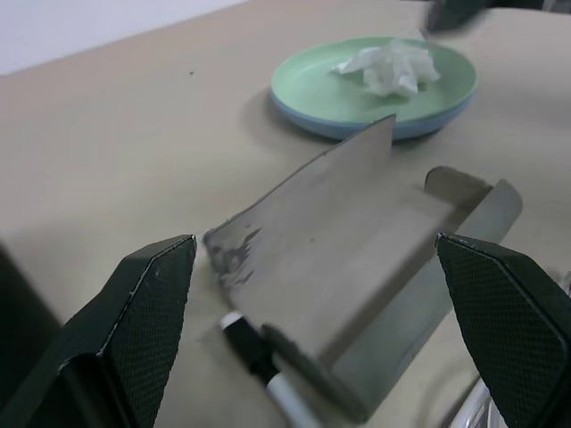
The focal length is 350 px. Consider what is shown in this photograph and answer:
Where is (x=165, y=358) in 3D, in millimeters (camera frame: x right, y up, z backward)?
(-26, -32, -77)

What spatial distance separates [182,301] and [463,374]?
0.421ft

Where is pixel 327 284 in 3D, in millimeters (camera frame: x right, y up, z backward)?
(23, -38, -194)

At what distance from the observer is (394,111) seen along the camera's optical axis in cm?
32.2

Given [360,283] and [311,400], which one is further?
[360,283]

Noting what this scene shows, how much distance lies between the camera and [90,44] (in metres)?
0.604

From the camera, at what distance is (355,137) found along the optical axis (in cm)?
21.1

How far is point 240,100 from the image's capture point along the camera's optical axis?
38.8 centimetres

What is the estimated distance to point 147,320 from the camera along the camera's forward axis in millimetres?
70

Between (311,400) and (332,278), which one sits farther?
(332,278)

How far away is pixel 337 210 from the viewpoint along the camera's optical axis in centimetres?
23.6

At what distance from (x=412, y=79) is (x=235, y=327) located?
0.294 m

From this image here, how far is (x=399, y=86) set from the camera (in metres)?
0.329

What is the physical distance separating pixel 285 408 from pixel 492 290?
103mm

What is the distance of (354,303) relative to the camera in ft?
0.601

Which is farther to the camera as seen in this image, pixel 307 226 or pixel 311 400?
pixel 307 226

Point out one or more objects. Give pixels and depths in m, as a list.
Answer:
- blue plate (343, 96): 0.353 m

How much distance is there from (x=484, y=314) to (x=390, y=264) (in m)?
0.122
